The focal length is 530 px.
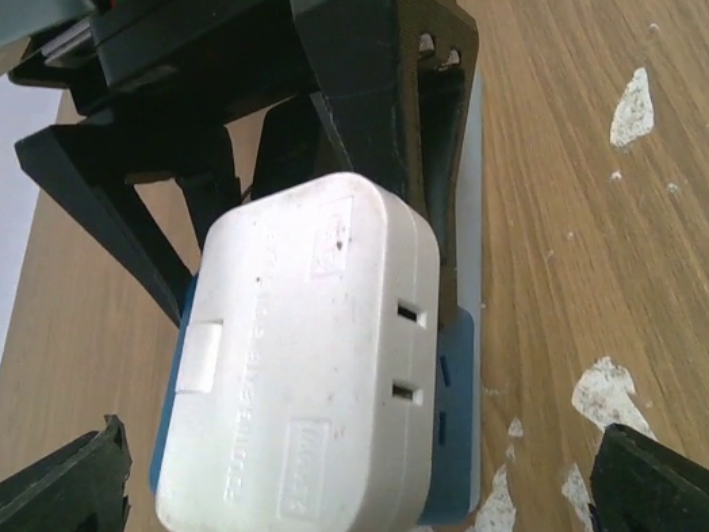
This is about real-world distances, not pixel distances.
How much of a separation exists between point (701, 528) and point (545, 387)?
10.0cm

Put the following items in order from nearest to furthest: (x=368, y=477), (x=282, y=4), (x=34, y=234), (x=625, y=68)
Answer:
1. (x=368, y=477)
2. (x=282, y=4)
3. (x=625, y=68)
4. (x=34, y=234)

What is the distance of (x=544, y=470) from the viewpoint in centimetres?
15.7

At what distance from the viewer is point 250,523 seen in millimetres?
82

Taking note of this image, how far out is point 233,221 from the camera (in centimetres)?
11.1

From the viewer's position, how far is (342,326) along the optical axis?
0.083 metres

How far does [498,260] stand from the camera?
190 millimetres

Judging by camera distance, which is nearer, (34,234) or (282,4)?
(282,4)

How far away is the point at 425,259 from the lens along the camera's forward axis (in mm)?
90

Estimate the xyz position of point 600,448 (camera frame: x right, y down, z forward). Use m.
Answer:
(0.043, 0.032, 0.093)

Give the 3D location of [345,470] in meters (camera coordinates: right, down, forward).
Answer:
(-0.001, 0.029, 0.074)

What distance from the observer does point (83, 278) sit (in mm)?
442

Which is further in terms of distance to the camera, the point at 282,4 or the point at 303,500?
the point at 282,4

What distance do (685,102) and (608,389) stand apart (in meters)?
0.092

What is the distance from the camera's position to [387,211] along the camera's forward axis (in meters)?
0.086

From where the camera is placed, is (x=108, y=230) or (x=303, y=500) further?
(x=108, y=230)

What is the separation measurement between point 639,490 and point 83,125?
0.141m

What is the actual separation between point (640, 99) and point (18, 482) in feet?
0.633

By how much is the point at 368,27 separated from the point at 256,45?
37 mm

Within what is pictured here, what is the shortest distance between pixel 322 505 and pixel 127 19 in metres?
0.103

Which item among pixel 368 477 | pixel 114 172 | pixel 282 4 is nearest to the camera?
pixel 368 477

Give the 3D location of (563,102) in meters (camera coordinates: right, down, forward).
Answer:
(0.076, -0.059, 0.193)

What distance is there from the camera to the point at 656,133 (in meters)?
0.167
